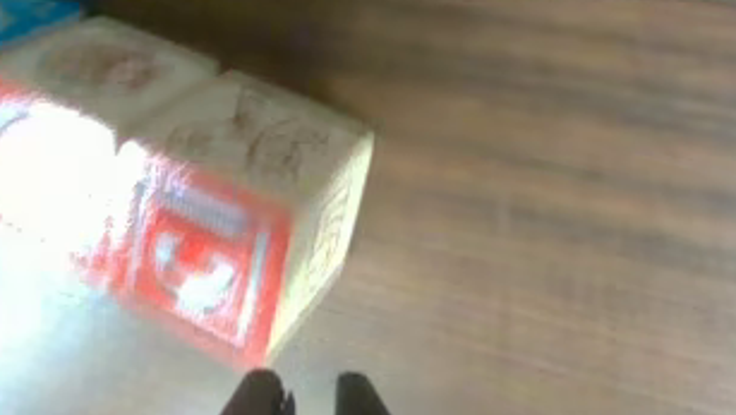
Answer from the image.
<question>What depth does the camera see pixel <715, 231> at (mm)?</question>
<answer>approx. 116 mm</answer>
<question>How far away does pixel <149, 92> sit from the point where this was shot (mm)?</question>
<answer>approx. 123 mm</answer>
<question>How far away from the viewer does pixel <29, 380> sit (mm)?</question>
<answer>approx. 209 mm</answer>
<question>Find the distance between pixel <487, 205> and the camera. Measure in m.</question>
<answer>approx. 0.13 m</answer>
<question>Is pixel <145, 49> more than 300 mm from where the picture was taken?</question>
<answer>no</answer>
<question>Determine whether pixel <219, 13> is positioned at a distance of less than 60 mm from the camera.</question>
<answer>no</answer>
